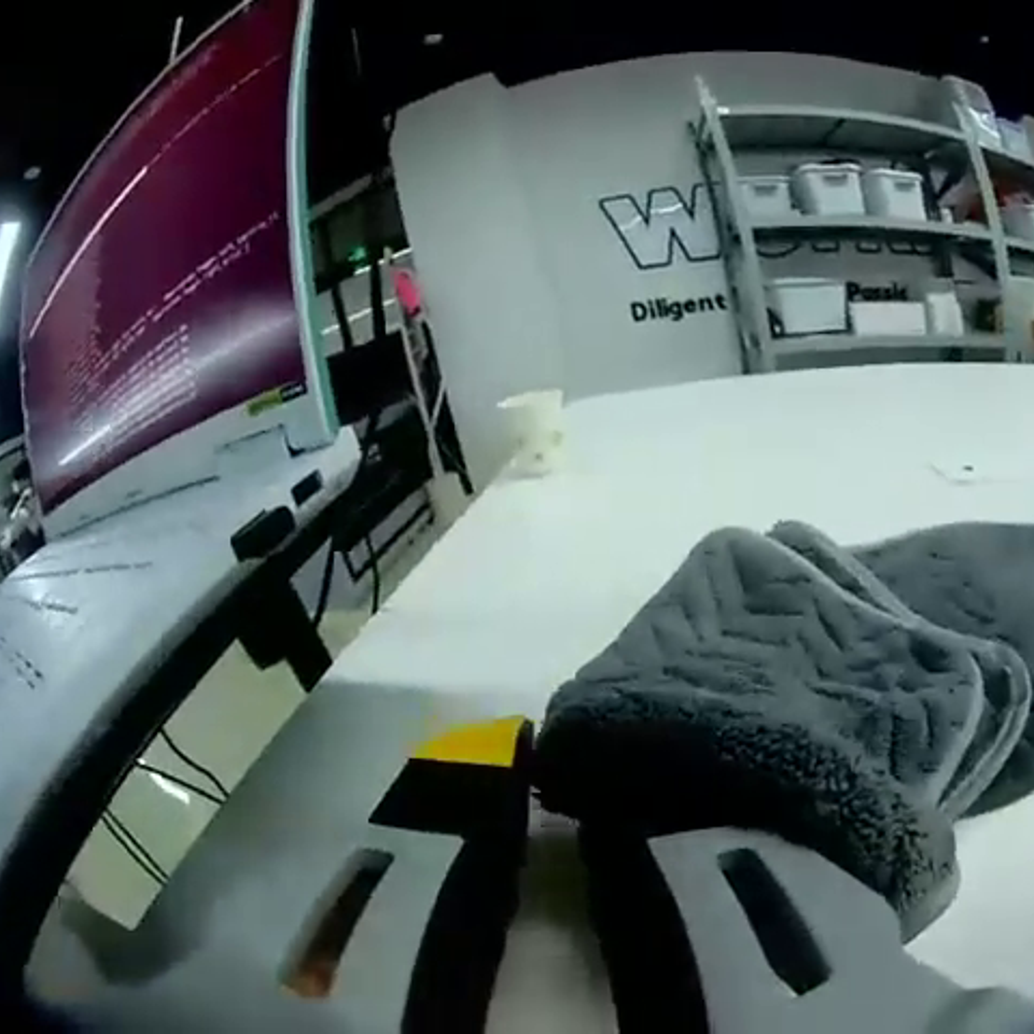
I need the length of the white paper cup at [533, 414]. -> 3.5 inches
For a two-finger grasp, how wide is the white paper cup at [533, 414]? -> 2.4 inches
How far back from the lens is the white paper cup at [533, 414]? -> 18.5 inches
